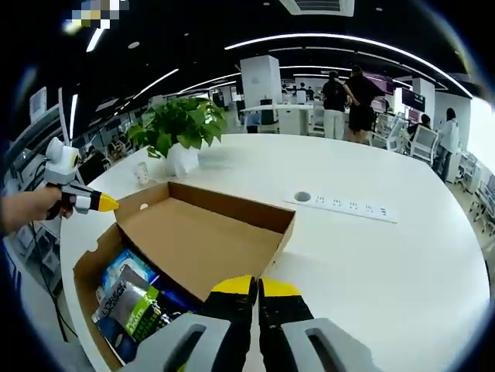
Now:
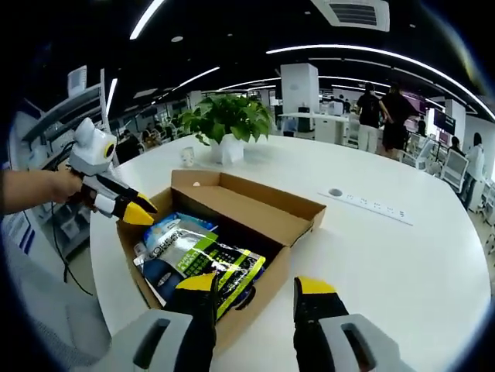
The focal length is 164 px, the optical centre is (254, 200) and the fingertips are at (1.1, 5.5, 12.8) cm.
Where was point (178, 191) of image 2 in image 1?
[121, 228]
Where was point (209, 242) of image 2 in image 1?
[156, 292]
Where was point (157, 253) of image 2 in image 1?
[108, 309]
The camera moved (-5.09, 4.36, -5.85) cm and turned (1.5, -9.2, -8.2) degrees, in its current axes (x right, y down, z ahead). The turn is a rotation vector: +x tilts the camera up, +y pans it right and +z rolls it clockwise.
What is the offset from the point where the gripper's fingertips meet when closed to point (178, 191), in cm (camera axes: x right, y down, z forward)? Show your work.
Same point in image 1: (121, 228)
Lens distortion: too large to triangulate
Estimated depth ~ 31.3 cm
Right of the camera ~ -15.7 cm
Down from the camera ~ -1.7 cm
Offset = (right, down, depth) - fingertips = (-15.7, -1.7, 31.3) - (1.1, 5.5, 12.8) = (-16.8, -7.2, 18.5) cm
If I closed now, would that point be between the fingertips? no
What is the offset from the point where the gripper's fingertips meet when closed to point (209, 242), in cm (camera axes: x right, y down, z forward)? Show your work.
Same point in image 1: (156, 292)
Lens distortion: too large to triangulate
Estimated depth ~ 21.3 cm
Right of the camera ~ -6.1 cm
Down from the camera ~ 5.8 cm
Offset = (right, down, depth) - fingertips = (-6.1, 5.8, 21.3) - (1.1, 5.5, 12.8) = (-7.2, 0.3, 8.5) cm
If I closed now, would that point be between the fingertips? no
